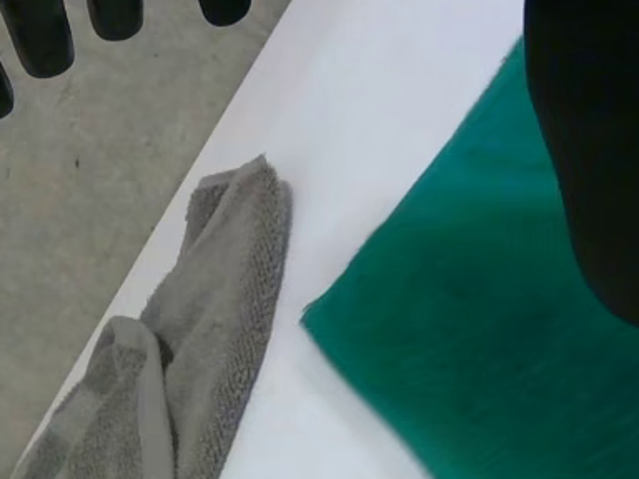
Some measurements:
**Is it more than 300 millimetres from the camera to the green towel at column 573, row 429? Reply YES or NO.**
NO

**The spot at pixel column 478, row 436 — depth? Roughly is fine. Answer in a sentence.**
It's about 199 millimetres away.

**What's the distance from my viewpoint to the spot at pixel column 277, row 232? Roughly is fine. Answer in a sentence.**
I'd say 372 millimetres.

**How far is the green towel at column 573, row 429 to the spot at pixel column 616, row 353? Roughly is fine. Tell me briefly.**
About 23 millimetres apart.

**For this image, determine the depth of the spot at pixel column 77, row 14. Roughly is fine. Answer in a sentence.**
It's roughly 590 millimetres from the lens.

